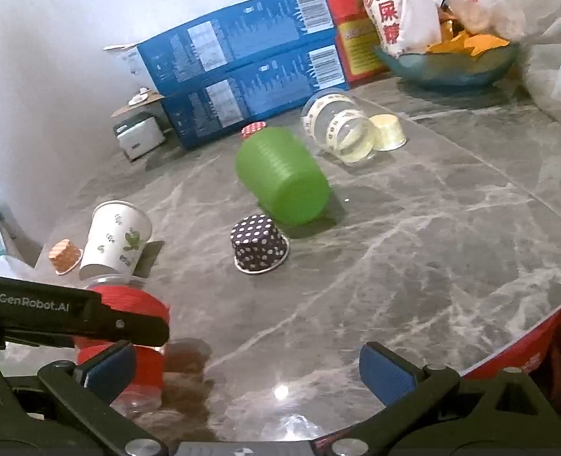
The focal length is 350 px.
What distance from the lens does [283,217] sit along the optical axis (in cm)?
30.6

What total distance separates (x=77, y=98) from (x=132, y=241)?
56.9 cm

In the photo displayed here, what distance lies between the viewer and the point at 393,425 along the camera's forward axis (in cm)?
6.2

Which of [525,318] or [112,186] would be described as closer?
[525,318]

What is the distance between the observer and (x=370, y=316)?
0.734 feet

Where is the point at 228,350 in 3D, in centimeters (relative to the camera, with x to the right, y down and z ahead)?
(-3.6, 8.6, 23.6)

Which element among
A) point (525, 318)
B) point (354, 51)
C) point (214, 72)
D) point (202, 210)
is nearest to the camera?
point (525, 318)

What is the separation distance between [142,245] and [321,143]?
22.3cm

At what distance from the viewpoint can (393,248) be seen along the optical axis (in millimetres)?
265

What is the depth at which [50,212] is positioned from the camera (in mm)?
788

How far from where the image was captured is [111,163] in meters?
0.72

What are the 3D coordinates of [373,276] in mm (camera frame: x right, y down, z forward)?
(68, 34, 249)

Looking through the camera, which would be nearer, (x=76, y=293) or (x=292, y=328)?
(x=76, y=293)

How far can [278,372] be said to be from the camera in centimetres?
21.1

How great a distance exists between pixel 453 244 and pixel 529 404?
200 mm

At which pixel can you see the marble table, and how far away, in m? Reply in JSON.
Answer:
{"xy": [419, 253], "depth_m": 0.252}

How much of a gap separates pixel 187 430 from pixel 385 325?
144mm

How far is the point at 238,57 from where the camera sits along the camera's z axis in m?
0.51
